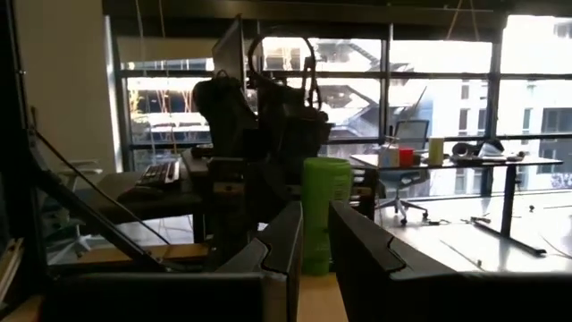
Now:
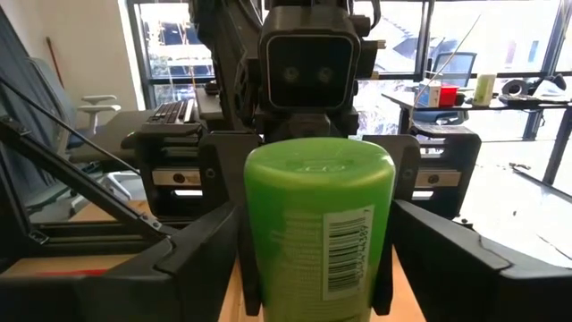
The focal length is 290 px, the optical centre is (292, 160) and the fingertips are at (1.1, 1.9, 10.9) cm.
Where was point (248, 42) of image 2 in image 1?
[245, 119]
